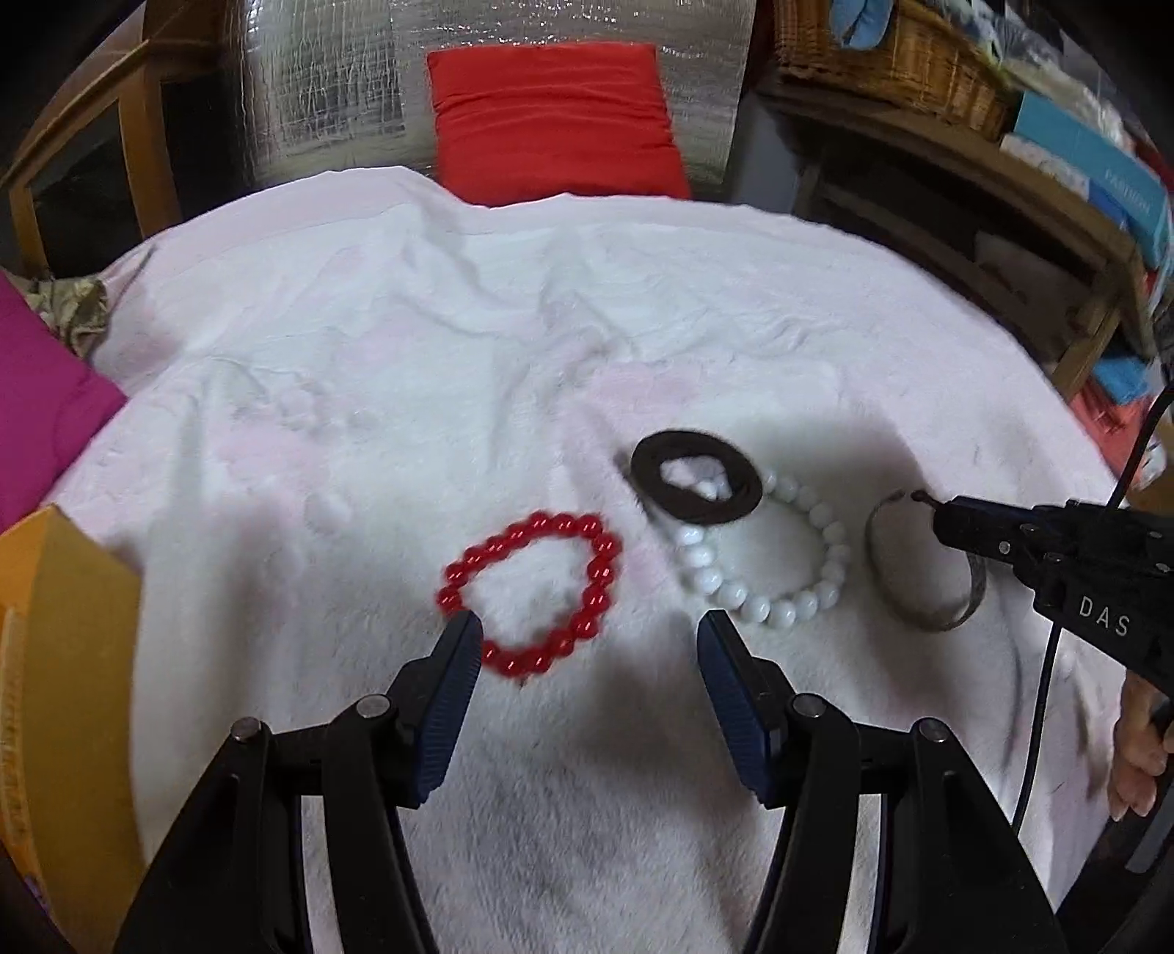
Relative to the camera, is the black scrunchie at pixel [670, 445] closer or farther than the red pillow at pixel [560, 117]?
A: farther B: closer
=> B
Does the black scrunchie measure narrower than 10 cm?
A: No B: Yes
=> B
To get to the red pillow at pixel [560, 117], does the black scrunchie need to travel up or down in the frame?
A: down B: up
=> B
